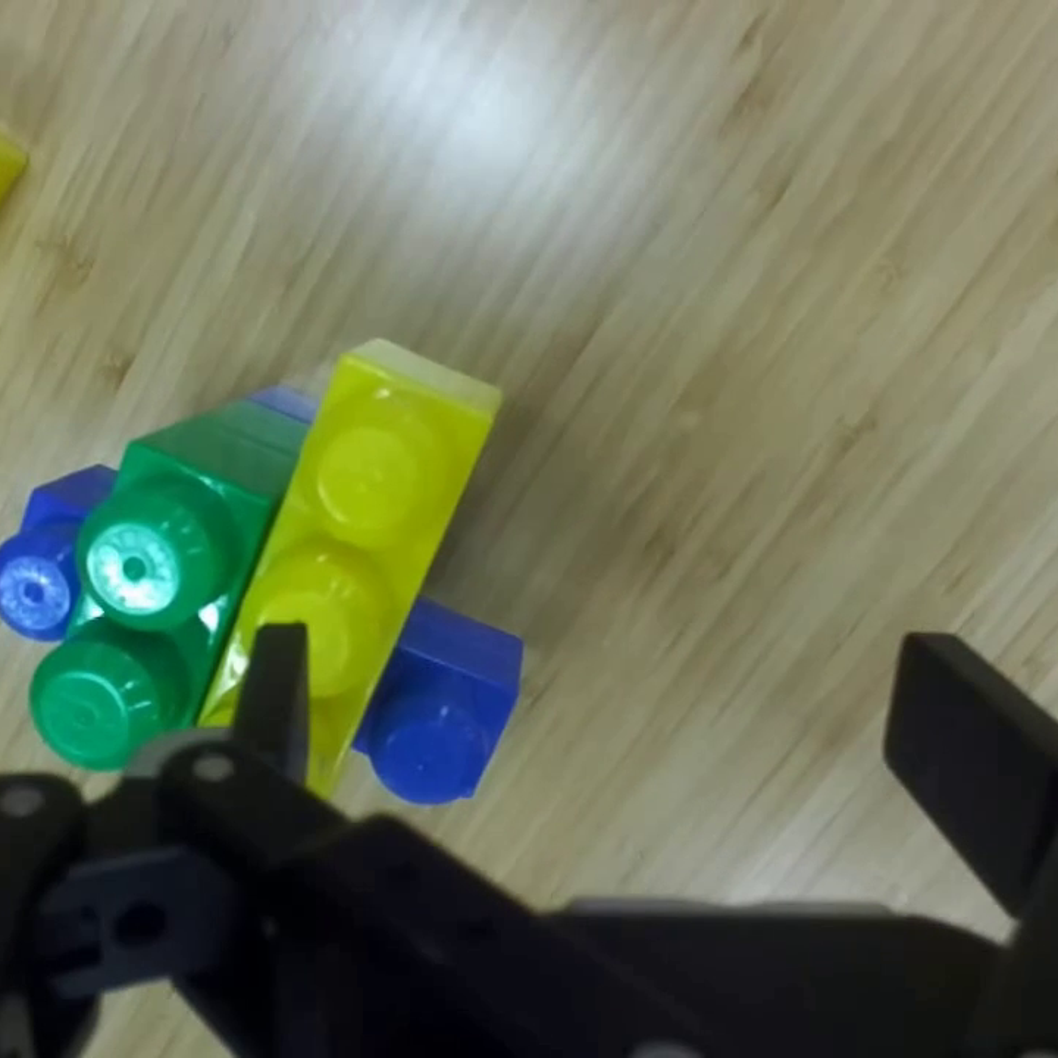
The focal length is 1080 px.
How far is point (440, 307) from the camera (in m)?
0.305
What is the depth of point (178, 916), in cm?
11.5
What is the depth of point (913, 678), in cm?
15.5
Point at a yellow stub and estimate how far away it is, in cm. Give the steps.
Pixel: (406, 413)
Endpoints: (269, 531), (416, 593)
Span in pixels = sqrt((416 - 269)**2 + (593 - 531)**2) = 160 px
True span ~ 3.0 cm
Distance from the camera = focal length * true span / span in pixels = 1080 * 3.0 / 160 = 20.2 cm
